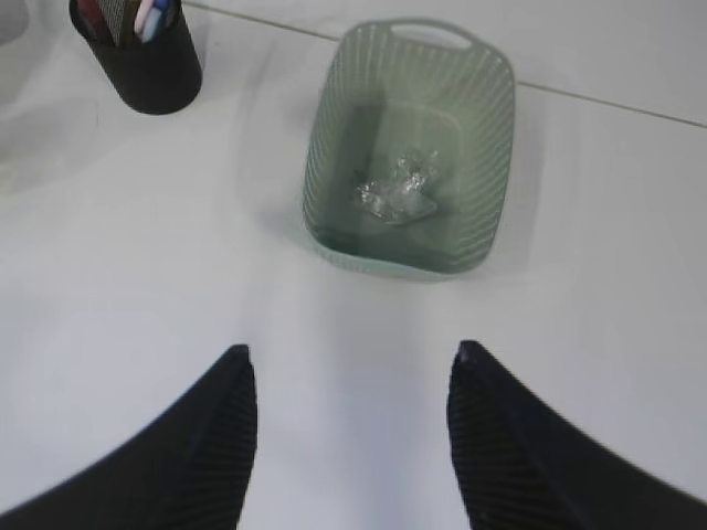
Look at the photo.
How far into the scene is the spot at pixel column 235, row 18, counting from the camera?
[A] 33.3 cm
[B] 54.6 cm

B

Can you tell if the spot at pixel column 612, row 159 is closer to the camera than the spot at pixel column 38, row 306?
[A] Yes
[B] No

B

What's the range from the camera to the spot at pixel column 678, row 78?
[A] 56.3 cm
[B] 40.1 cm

A

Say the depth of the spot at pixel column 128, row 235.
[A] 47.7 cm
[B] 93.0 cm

A

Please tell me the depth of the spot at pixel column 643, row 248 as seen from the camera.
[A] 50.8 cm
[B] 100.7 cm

A

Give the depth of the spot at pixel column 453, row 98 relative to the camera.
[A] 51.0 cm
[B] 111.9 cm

A

